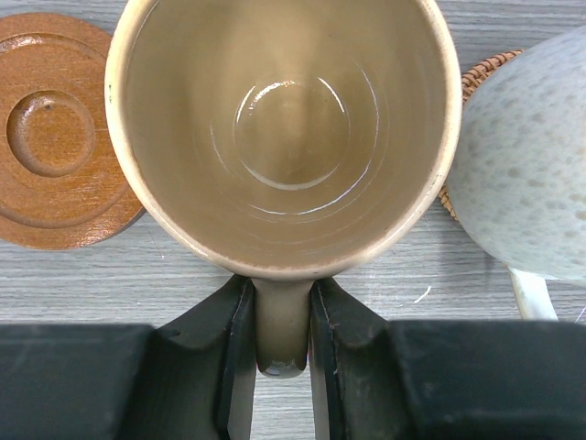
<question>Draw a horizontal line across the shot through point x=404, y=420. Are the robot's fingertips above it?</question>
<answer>Yes</answer>
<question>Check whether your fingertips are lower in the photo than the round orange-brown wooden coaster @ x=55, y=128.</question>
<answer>Yes</answer>
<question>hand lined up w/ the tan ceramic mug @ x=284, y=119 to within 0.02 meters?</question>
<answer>No</answer>
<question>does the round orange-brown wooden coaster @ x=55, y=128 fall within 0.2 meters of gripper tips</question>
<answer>Yes</answer>
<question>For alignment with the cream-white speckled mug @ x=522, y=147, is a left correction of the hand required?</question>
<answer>No</answer>
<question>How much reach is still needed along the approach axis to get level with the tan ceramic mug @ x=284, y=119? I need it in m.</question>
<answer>0.051 meters</answer>
